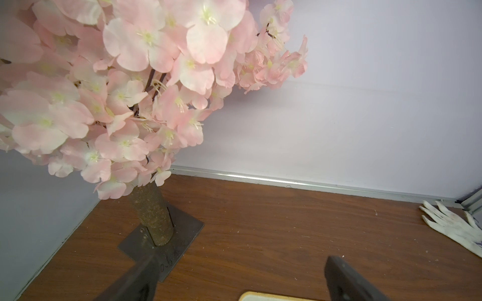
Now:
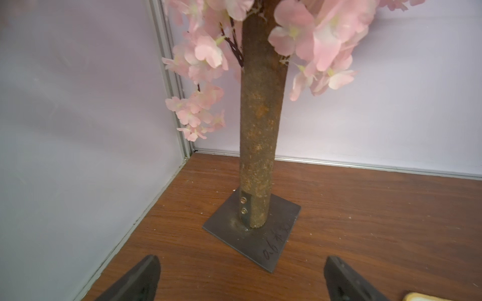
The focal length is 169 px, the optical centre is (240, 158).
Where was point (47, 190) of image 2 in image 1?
out of view
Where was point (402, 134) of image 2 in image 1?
[295, 159]
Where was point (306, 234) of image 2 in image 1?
[199, 248]
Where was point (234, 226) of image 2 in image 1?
[144, 245]
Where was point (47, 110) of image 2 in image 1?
out of view
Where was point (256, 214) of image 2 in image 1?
[157, 238]
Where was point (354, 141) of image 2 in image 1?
[262, 163]
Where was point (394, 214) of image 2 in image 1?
[271, 227]
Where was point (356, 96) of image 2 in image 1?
[256, 131]
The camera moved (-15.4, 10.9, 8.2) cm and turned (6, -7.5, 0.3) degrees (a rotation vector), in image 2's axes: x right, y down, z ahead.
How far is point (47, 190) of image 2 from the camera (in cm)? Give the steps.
Match in image 1: out of view, so can't triangulate
Estimated depth ≈ 21.4 cm
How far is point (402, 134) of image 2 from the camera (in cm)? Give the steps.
Match in image 1: (295, 159)
Lens distortion: small
Corrected for the turn = (295, 159) rotated by (-6, 7.5, -0.3) degrees = (321, 177)
Disparity in x = 321 - 402 = -81 px
Pixels from centre = 321 - 240 = 81 px
Depth = (focal length × move right - pixels from centre × move ahead) / disparity = (169 × (-15.4) - 81 × 8.2) / (-81) = (-2602.6 - 664.2) / (-81) = -3266.8 / (-81) = 40.3 cm
